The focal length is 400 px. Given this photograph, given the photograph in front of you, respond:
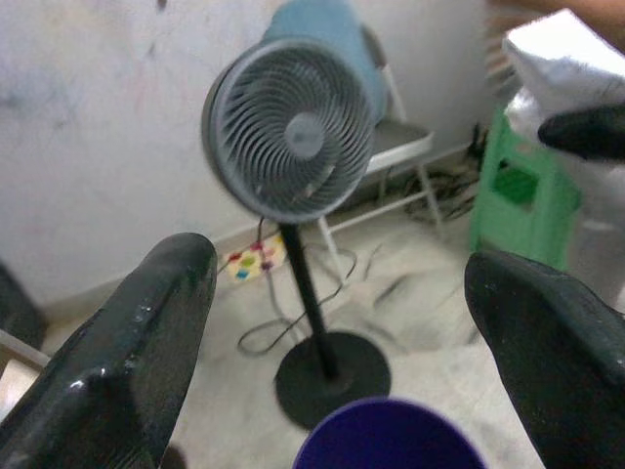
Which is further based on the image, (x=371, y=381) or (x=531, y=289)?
(x=371, y=381)

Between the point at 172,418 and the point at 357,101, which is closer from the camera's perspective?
the point at 172,418

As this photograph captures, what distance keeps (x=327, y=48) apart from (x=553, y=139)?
0.407 m

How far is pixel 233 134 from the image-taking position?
20.65 inches

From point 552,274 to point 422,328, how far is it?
103.4 cm

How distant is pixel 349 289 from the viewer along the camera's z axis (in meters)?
1.211

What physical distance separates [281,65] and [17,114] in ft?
2.929

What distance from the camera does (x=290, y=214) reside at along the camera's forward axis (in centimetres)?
59.0

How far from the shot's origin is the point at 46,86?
1037 mm

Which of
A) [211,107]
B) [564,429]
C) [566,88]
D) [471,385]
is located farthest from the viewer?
[471,385]

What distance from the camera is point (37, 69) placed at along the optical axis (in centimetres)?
101.4

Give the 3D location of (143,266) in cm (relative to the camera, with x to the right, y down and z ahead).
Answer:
(-3.3, 0.6, 7.6)

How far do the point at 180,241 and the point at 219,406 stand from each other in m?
0.980

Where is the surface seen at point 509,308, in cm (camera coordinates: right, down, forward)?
(4.1, 1.5, 8.3)

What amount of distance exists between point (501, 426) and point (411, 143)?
2.429 feet

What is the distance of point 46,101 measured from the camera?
3.447 feet

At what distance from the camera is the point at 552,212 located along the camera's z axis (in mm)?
958

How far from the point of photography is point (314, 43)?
54.8cm

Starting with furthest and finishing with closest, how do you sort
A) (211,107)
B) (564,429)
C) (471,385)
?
1. (471,385)
2. (211,107)
3. (564,429)

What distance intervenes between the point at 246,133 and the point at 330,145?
5.15 inches

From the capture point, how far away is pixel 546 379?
2.78 inches

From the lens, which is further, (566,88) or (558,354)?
(566,88)

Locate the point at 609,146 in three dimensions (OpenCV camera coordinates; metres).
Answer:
(0.158, -0.047, 0.211)
